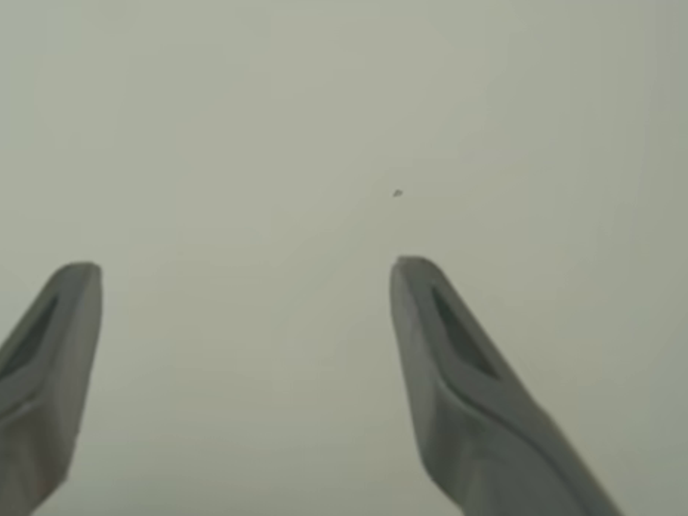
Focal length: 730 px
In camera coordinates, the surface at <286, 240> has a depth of 501 mm.
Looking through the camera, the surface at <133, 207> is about 477 mm away.
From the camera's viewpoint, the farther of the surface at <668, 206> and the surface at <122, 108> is the surface at <668, 206>.
